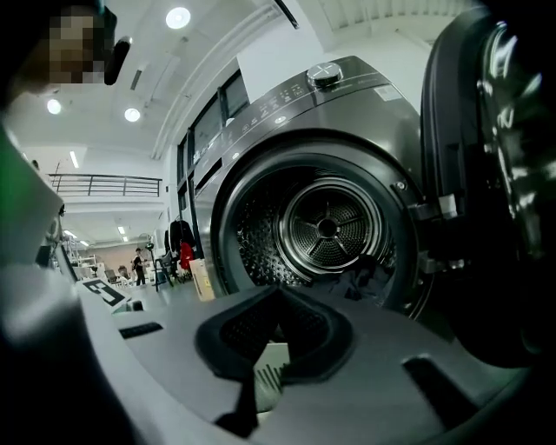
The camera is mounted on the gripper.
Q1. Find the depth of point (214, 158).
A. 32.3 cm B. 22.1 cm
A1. A

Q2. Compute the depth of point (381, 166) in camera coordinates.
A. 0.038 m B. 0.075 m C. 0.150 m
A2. C

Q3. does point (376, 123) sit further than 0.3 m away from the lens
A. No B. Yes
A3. A

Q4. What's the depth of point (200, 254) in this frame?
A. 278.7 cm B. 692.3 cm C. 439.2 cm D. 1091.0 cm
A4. A

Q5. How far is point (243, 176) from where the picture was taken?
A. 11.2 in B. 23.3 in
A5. A

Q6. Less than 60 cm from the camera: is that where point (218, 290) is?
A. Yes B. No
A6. A

